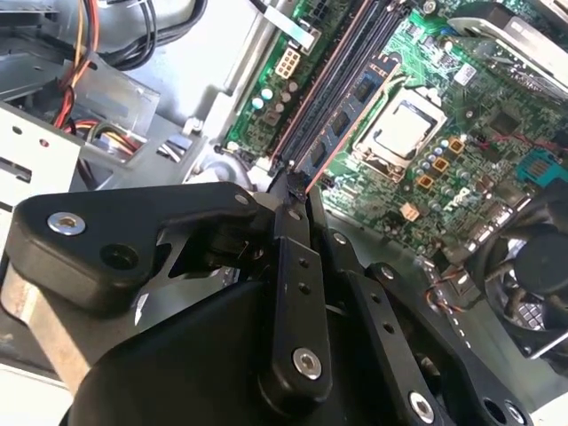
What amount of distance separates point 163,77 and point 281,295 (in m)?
0.256

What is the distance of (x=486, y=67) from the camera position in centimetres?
25.5

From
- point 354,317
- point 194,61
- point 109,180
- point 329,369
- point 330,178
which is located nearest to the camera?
point 329,369

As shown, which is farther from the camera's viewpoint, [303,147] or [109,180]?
[303,147]

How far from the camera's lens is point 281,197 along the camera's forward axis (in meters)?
0.141

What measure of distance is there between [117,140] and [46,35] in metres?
0.084

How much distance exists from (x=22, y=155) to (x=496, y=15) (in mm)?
234

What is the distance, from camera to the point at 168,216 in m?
0.086

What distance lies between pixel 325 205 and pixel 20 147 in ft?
0.754

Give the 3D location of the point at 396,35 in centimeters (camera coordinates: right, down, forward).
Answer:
(8.0, -12.5, 24.6)

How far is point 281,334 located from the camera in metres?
0.067

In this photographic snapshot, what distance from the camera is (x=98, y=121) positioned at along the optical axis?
237 mm

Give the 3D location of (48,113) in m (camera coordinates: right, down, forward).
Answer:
(-0.143, -0.060, 0.211)

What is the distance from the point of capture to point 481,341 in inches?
10.39

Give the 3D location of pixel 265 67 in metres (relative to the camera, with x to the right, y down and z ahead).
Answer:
(-0.013, -0.107, 0.259)

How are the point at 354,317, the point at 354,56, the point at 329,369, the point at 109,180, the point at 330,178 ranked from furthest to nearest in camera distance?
the point at 330,178 > the point at 354,56 > the point at 109,180 > the point at 354,317 > the point at 329,369

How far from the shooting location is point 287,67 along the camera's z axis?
0.250 m

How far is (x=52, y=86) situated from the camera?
218 millimetres

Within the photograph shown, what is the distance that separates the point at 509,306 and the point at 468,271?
47 millimetres

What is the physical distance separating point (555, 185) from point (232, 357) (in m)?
0.271

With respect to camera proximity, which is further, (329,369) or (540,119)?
(540,119)

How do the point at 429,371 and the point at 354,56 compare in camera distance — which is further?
the point at 354,56

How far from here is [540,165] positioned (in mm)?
276
